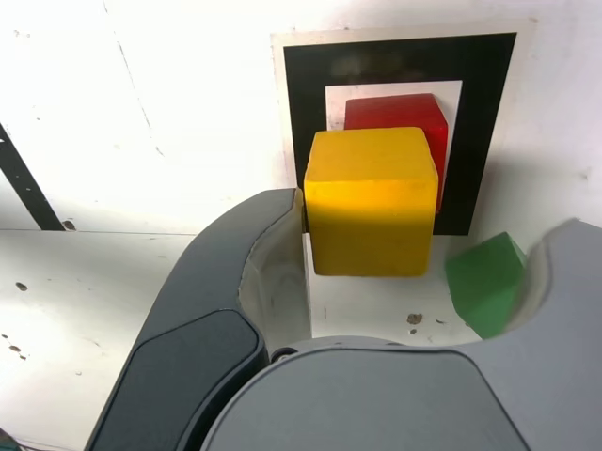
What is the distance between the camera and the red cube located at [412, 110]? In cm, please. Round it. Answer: 15
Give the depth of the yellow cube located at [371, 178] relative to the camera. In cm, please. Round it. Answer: 11
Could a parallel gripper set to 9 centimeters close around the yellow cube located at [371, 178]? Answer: Yes.
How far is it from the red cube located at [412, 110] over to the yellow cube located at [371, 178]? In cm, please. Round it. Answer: 6
